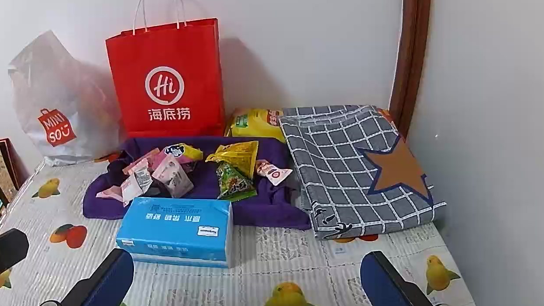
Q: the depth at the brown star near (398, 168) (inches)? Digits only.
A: 18.5
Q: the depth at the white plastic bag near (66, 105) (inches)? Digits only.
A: 18.1
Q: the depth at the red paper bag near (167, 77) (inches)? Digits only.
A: 19.5
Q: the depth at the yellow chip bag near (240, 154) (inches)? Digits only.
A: 18.1
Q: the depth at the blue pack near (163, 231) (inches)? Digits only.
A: 13.3
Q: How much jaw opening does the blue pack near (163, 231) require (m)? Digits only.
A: 0.094
